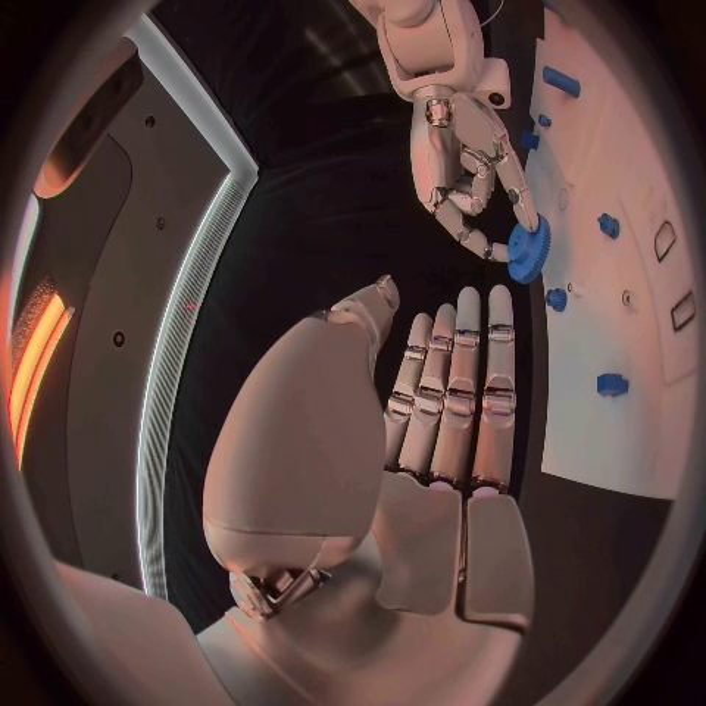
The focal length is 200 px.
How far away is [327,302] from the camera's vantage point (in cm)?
73.0

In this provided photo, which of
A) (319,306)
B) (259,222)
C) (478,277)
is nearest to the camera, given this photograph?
(478,277)

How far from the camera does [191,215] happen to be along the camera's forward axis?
97.8 cm

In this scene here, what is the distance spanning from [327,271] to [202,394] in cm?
84.4

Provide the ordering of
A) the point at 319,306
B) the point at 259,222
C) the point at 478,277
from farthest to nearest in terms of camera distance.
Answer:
the point at 259,222 → the point at 319,306 → the point at 478,277

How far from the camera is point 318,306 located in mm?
738

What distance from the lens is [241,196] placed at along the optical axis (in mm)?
1208

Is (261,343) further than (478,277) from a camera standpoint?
Yes

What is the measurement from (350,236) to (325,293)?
0.741ft

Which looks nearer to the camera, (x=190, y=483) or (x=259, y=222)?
(x=190, y=483)

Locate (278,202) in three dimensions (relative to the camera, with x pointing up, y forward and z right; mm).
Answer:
(735, 1034, -475)

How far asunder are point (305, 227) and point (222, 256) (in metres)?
0.71

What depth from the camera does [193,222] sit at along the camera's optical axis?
994 millimetres

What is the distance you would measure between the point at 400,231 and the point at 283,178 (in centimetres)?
96.1

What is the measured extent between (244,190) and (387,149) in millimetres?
1128

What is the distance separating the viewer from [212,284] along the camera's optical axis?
1086mm

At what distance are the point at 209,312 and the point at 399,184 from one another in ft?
3.88

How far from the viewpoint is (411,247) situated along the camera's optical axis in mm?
667

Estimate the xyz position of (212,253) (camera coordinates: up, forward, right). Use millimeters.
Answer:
(549, 1103, -992)

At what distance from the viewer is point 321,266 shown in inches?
30.78

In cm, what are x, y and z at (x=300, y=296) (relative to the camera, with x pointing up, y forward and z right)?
(18.5, 78.1, -22.7)

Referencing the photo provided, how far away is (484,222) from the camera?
23.12 inches
